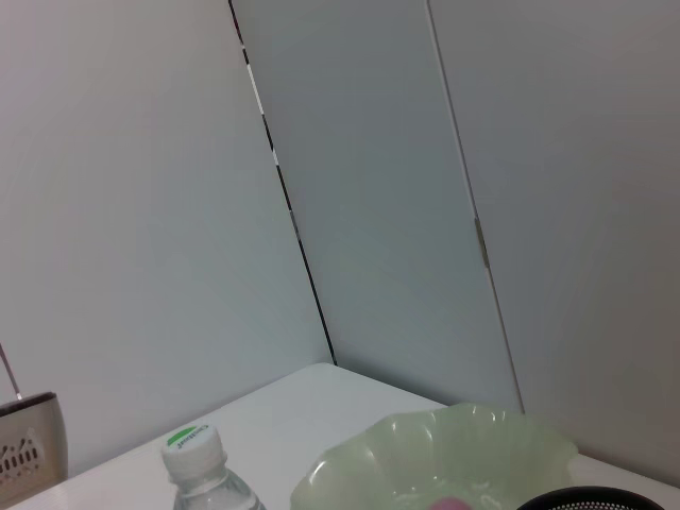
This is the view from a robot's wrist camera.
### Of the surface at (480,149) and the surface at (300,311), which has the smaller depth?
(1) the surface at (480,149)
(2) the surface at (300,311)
(1)

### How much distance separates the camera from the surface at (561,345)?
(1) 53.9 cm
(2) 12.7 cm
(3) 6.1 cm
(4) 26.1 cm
(1)

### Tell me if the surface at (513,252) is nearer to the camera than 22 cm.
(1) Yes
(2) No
(2)

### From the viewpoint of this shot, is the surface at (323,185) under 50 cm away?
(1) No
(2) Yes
(1)

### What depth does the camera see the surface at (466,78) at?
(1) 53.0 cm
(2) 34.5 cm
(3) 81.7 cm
(1)

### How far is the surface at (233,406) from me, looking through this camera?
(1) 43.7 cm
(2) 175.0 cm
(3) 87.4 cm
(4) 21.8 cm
(3)

